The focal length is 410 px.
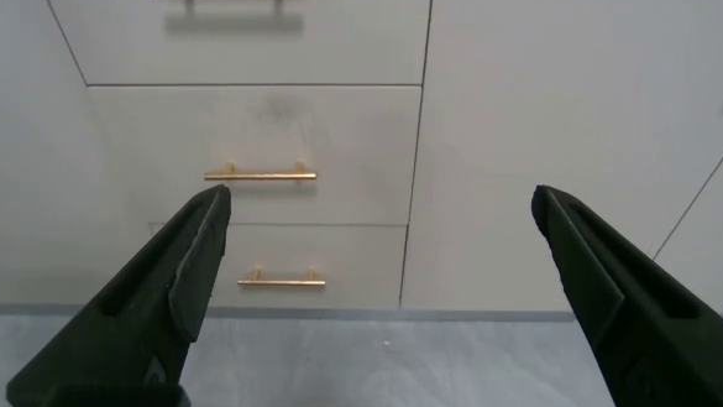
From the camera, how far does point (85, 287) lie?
2.309 ft

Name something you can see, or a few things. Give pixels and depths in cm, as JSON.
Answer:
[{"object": "drawers", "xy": [257, 125], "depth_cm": 48.9}, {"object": "drawer handle", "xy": [261, 173], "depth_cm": 52.2}]

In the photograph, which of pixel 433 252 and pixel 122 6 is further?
pixel 433 252

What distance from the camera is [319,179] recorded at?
0.539 metres

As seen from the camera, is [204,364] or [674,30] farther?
[204,364]

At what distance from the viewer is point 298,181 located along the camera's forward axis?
1.775 feet

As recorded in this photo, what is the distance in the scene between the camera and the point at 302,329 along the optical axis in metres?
0.804

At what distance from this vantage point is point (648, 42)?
432 mm

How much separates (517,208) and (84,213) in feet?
2.072

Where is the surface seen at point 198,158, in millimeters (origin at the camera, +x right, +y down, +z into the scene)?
(-212, -57, 521)

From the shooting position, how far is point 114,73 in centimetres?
45.0

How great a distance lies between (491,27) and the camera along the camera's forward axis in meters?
0.421

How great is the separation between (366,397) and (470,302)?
0.249 m

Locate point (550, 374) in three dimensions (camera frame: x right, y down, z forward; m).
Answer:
(0.352, 0.318, 0.751)

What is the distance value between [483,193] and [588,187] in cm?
14.3

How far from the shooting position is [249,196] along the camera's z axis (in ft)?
1.829

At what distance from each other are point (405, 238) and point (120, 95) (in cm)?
41.8
